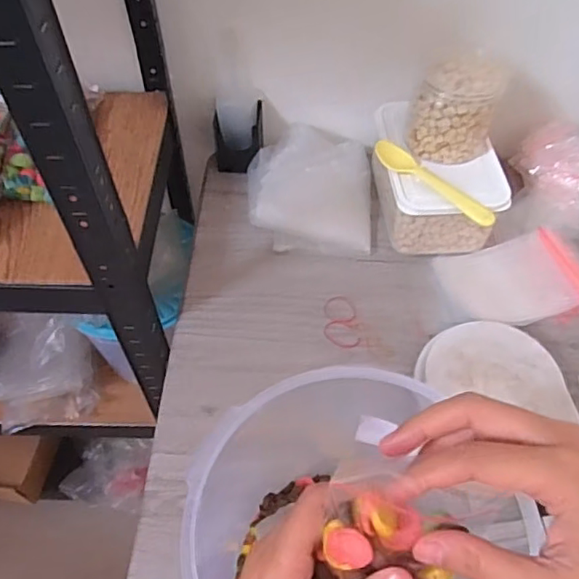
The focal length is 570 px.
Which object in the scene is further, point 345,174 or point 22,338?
point 22,338

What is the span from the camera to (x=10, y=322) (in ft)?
2.975

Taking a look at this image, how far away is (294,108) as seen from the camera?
2.498ft

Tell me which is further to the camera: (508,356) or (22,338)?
(22,338)

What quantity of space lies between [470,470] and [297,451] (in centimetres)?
33.6

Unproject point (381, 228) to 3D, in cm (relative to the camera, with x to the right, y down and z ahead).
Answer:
(11.9, -7.8, 73.3)

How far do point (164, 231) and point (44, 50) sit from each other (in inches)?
16.08

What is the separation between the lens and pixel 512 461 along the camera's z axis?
21.8cm

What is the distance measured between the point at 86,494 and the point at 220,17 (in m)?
0.915

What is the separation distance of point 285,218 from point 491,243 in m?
0.265

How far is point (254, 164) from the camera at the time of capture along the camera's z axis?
76.7 centimetres

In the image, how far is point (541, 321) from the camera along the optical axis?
63.4cm

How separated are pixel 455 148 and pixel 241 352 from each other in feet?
1.092

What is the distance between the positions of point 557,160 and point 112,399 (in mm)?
726

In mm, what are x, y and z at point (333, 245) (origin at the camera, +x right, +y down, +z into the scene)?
(54, -54, 692)

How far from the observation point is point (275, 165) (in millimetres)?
739

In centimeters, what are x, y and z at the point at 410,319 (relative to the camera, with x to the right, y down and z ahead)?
(13.7, 3.4, 64.1)

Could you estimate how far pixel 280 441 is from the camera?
541 mm

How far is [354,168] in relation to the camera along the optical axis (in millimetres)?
770

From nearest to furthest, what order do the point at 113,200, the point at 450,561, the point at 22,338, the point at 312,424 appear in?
1. the point at 450,561
2. the point at 113,200
3. the point at 312,424
4. the point at 22,338

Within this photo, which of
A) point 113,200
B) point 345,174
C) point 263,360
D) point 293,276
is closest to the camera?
point 113,200

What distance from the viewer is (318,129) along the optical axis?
78.1cm
